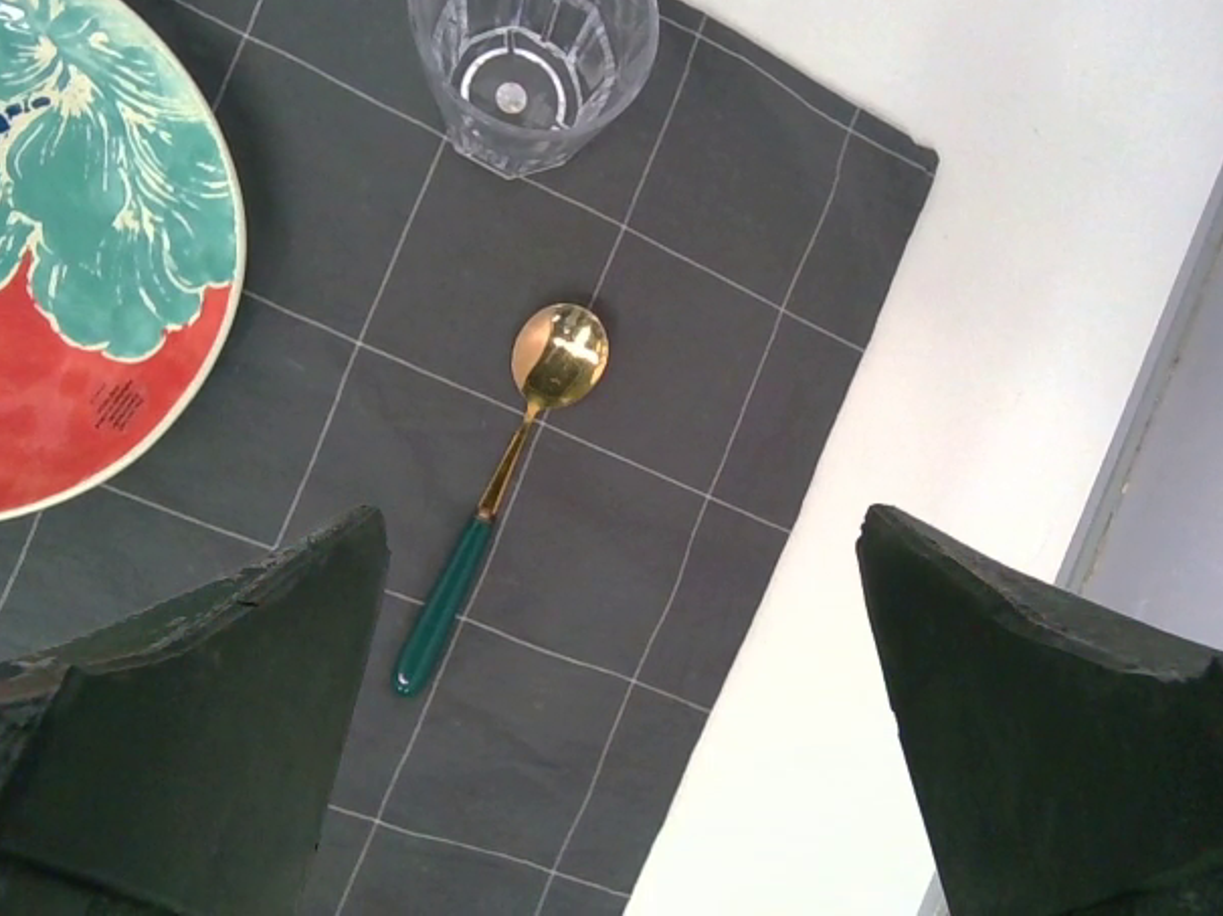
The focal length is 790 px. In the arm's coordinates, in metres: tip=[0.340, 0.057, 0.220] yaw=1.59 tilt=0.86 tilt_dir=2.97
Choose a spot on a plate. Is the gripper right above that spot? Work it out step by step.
Plate: at (110, 199)
Going straight down, the gripper lands at: (523, 442)
Error right in the image ≈ -0.161 m
Error up in the image ≈ 0.098 m
Image right, in the arm's axes = (cos(yaw), sin(yaw)) = (cos(1.59), sin(1.59)) = (-0.019, 1.000)
Image up, in the arm's axes = (-sin(yaw), cos(yaw)) = (-1.000, -0.019)
Move = error right × image right + error up × image up = -0.161 × (-0.019, 1.000) + 0.098 × (-1.000, -0.019) = (-0.095, -0.163) m
New position = tip + move = (0.340, 0.057) + (-0.095, -0.163) = (0.245, -0.106) m
Distance to move = √((-0.095)² + (-0.163)²) = 0.189 m
Lined up (within 0.02 m)? 0.189 ≥ 0.02, so no
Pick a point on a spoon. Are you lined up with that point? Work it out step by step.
Spoon: at (558, 350)
Going straight down, the gripper lands at: (523, 442)
Error right in the image ≈ 0.014 m
Error up in the image ≈ 0.041 m
Image right, in the arm's axes = (cos(yaw), sin(yaw)) = (cos(1.59), sin(1.59)) = (-0.019, 1.000)
Image up, in the arm's axes = (-sin(yaw), cos(yaw)) = (-1.000, -0.019)
Move = error right × image right + error up × image up = 0.014 × (-0.019, 1.000) + 0.041 × (-1.000, -0.019) = (-0.041, 0.013) m
New position = tip + move = (0.340, 0.057) + (-0.041, 0.013) = (0.299, 0.070) m
Distance to move = √((-0.041)² + 0.013²) = 0.043 m
Lined up (within 0.02 m)? 0.043 ≥ 0.02, so no
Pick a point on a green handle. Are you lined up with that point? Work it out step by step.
Green handle: at (425, 648)
Going straight down, the gripper lands at: (523, 442)
Error right in the image ≈ -0.045 m
Error up in the image ≈ -0.089 m
Image right, in the arm's axes = (cos(yaw), sin(yaw)) = (cos(1.59), sin(1.59)) = (-0.019, 1.000)
Image up, in the arm's axes = (-sin(yaw), cos(yaw)) = (-1.000, -0.019)
Move = error right × image right + error up × image up = -0.045 × (-0.019, 1.000) + (-0.089) × (-1.000, -0.019) = (0.090, -0.043) m
New position = tip + move = (0.340, 0.057) + (0.090, -0.043) = (0.430, 0.014) m
Distance to move = √(0.090² + (-0.043)²) = 0.100 m
Lined up (within 0.02 m)? 0.100 ≥ 0.02, so no
